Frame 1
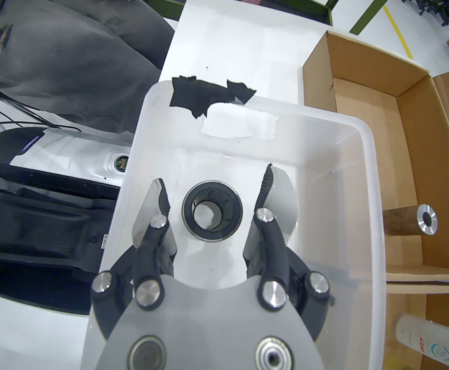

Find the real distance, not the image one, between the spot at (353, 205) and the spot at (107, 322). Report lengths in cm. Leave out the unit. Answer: 18.5
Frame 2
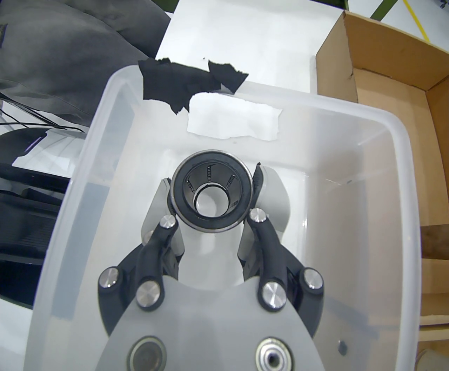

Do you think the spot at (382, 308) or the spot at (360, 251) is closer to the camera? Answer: spot at (382, 308)
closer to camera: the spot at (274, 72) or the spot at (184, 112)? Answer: spot at (184, 112)
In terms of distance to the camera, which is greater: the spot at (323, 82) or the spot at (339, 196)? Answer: spot at (323, 82)
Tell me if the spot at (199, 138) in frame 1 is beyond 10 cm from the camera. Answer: Yes.
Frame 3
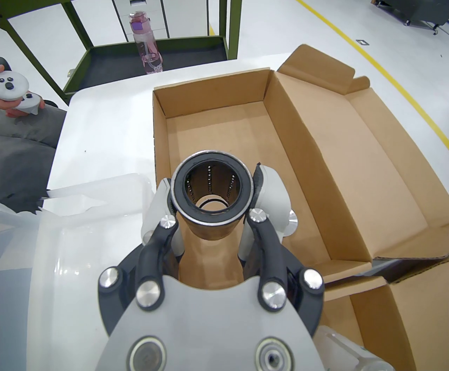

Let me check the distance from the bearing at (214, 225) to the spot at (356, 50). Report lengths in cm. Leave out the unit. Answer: 235.0
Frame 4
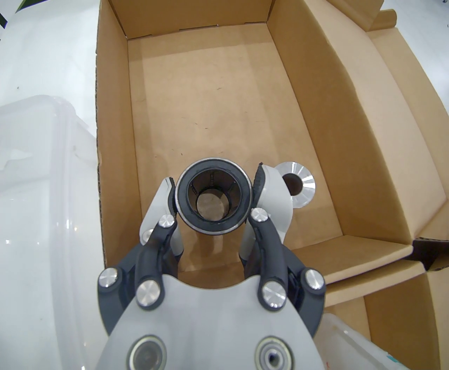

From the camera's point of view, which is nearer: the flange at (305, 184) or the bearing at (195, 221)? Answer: bearing
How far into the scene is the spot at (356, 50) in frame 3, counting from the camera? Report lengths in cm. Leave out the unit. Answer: 150.5
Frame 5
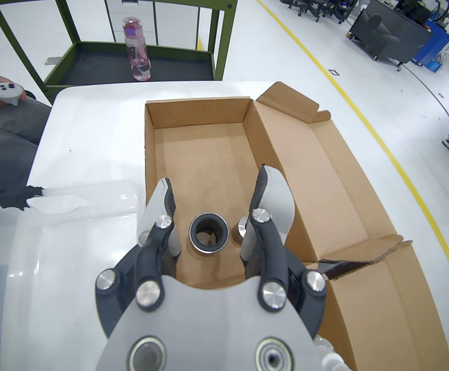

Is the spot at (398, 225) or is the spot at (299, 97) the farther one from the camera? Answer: spot at (398, 225)
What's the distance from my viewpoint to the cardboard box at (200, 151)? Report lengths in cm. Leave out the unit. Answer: 35.1
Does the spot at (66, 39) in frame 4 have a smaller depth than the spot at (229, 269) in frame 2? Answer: No.
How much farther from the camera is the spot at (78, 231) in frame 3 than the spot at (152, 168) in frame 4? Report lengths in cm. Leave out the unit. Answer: 7.3
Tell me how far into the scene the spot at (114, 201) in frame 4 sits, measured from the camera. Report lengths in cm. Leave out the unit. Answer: 12.7
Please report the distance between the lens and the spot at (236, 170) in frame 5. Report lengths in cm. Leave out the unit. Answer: 34.1
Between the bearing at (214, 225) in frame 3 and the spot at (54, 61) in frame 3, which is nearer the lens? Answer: bearing at (214, 225) in frame 3
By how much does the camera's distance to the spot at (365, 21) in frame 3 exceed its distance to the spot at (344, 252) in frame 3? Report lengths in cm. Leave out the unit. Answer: 166.9
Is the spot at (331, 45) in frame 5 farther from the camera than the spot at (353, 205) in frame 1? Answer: Yes.
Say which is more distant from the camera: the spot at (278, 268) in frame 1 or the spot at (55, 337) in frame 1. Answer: spot at (55, 337) in frame 1
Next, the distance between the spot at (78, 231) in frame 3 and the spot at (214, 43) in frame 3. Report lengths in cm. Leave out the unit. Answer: 91.8
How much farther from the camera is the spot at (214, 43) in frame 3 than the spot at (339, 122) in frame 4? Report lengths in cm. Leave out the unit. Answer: 62.2
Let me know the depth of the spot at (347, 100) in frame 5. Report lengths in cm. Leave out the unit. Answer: 163.9
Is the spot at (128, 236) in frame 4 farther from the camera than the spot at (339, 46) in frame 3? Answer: No.
